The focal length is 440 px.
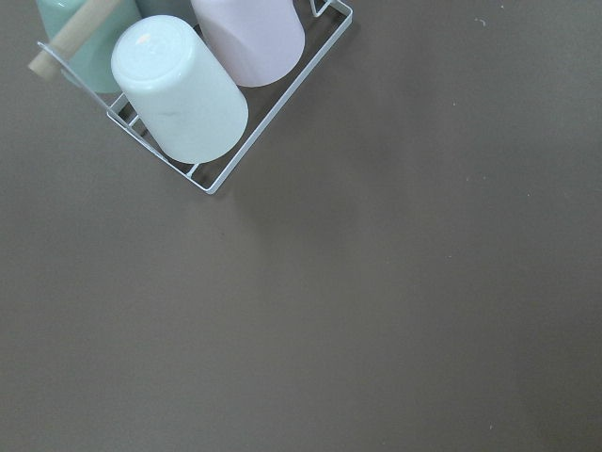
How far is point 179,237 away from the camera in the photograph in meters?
0.409

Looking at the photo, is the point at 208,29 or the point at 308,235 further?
the point at 308,235

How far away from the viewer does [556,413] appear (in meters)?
0.364

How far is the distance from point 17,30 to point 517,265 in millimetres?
551

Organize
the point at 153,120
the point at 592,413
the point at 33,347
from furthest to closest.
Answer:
the point at 33,347 → the point at 592,413 → the point at 153,120

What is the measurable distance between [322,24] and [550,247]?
302 mm

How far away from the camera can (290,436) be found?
374mm

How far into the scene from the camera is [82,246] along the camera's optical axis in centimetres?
41.3

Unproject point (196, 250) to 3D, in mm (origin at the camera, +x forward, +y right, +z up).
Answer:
(406, -98, -21)

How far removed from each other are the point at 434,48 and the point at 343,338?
291mm

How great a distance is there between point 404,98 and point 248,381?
299mm

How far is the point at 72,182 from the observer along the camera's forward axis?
424 mm

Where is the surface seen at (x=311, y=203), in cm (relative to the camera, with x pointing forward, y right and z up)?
(40.7, 1.0, 2.3)

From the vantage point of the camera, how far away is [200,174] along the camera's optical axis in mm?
417

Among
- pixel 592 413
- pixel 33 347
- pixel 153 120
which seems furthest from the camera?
pixel 33 347

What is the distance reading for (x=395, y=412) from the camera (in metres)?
0.372

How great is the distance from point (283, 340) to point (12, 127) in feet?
1.127

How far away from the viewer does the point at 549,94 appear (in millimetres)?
412

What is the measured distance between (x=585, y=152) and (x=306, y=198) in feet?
0.854

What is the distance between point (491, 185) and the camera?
0.401 metres

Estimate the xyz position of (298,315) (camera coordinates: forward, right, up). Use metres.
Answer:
(0.391, -0.003, -0.078)

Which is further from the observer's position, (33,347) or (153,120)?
(33,347)
